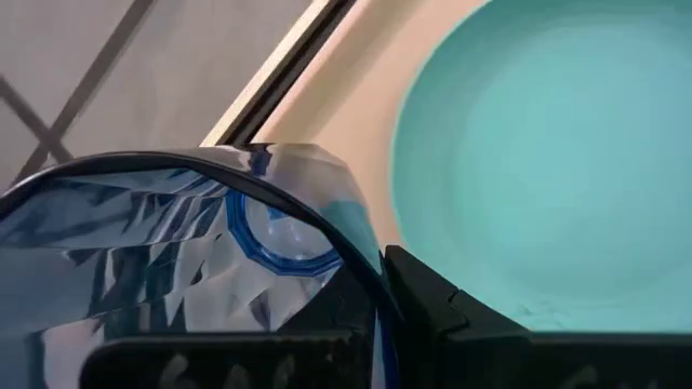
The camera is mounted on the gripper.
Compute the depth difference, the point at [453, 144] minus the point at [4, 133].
approximately -1.26 m

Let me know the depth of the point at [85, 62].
approximately 1.42 m

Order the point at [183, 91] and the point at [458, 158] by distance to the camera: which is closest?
the point at [458, 158]

